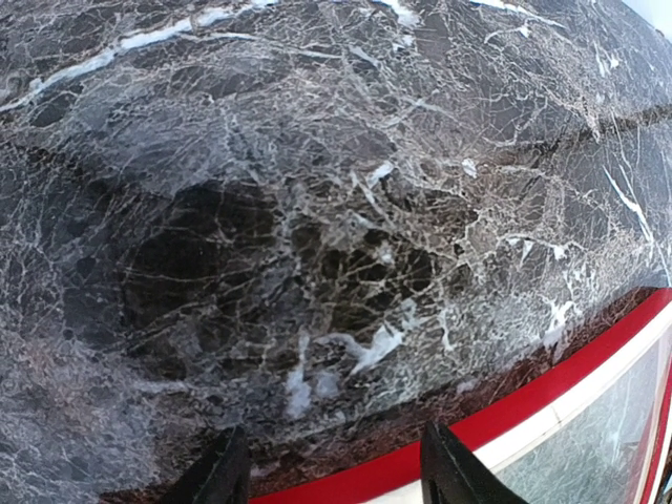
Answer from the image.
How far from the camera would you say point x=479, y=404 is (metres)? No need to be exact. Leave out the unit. 0.12
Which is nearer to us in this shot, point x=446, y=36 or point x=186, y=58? point x=186, y=58
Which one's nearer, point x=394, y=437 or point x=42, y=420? point x=42, y=420
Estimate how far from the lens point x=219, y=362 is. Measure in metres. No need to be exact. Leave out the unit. 0.10
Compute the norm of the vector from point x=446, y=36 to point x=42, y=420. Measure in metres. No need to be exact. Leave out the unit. 0.20
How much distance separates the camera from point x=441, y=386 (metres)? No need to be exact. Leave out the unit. 0.12
